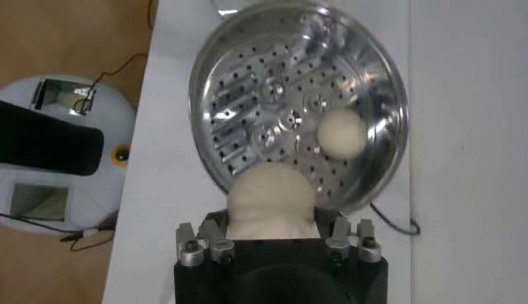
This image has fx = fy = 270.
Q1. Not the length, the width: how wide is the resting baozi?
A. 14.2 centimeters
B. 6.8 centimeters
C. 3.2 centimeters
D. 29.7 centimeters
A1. B

